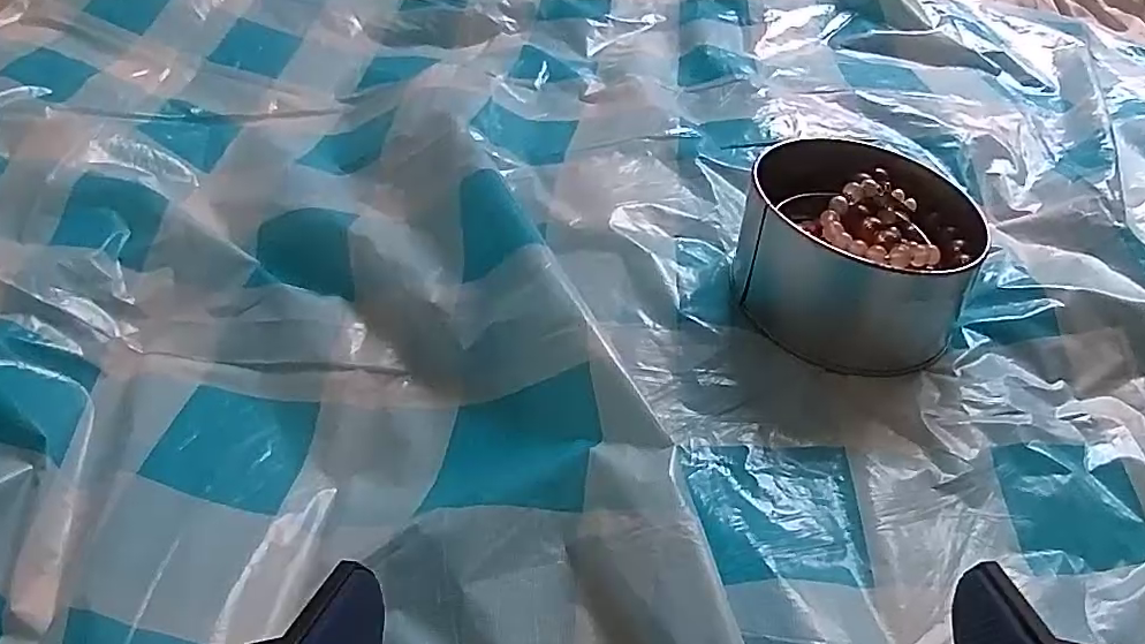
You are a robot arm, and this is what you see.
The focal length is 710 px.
**Question:** Where in the image can you see the round metal tin?
**Answer:** [850, 302]

